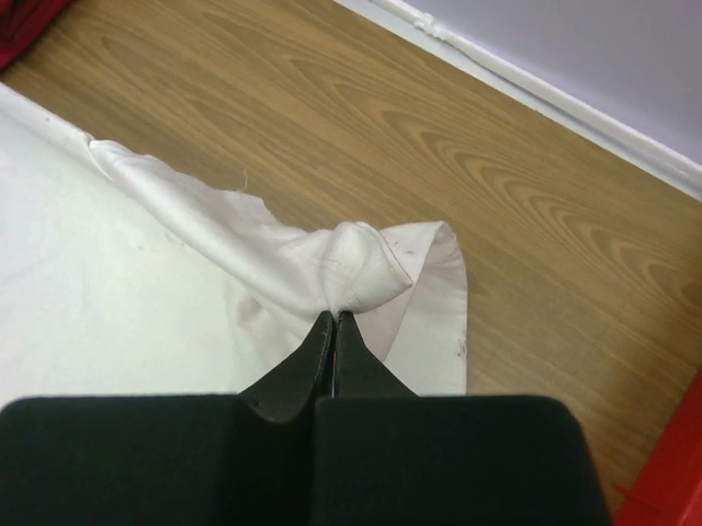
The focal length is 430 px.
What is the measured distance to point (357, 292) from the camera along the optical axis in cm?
14.2

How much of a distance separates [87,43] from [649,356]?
0.504 m

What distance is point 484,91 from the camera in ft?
1.069

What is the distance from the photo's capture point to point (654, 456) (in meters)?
0.249

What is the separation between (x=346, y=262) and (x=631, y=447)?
231 millimetres

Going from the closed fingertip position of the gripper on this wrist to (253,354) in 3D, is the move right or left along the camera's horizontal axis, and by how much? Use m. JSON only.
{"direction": "left", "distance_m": 0.061}

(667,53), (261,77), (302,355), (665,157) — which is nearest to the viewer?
(302,355)

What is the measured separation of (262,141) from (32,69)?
0.229m

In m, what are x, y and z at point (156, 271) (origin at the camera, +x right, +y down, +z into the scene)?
(-0.143, 0.004, 0.310)

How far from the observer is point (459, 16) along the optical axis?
1.103ft

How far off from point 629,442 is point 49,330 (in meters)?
0.394

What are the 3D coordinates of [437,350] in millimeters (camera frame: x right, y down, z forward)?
(53, 54, 273)

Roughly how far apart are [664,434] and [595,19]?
0.259 meters

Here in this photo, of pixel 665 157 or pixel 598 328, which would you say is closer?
pixel 598 328

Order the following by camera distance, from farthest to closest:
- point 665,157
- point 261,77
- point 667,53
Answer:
point 261,77, point 665,157, point 667,53

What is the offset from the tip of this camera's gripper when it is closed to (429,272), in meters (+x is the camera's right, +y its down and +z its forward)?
(0.053, -0.015, 0.121)

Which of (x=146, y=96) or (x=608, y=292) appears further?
(x=146, y=96)

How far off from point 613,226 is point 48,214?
0.416 m

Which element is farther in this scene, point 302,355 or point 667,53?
point 667,53

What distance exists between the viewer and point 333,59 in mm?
346

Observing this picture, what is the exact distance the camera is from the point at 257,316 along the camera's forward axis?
29.3 centimetres

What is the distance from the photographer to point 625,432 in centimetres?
25.9

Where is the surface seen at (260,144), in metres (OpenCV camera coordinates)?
(-0.073, -0.094, 0.334)

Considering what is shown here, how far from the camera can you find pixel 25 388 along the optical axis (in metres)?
0.300

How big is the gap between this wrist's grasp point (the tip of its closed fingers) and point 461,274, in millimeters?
156

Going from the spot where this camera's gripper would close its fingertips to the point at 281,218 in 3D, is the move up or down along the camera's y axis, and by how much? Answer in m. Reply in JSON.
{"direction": "up", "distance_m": 0.054}

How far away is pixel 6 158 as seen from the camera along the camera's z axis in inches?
13.71
